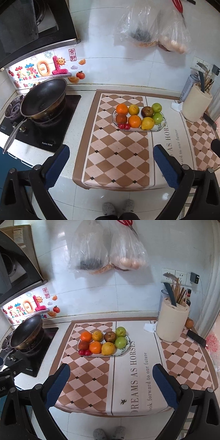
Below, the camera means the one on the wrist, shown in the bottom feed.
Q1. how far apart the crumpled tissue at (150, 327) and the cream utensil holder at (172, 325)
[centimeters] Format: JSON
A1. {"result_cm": 16.0}

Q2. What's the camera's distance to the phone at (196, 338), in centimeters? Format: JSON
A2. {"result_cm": 47.2}

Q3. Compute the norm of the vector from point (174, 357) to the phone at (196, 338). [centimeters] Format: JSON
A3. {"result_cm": 22.7}

